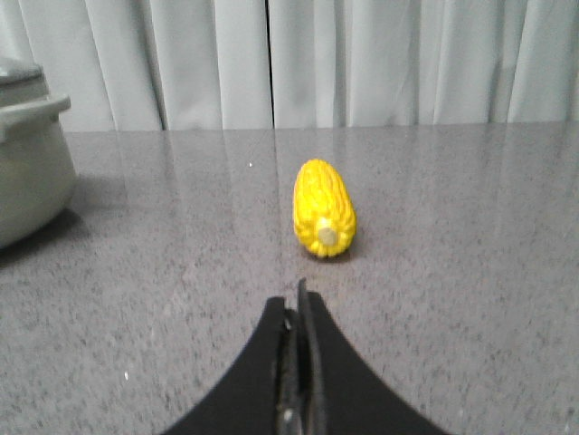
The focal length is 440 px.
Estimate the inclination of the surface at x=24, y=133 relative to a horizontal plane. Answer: ~64°
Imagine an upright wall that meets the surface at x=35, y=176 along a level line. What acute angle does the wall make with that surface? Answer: ~4°
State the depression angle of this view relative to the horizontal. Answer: ~25°
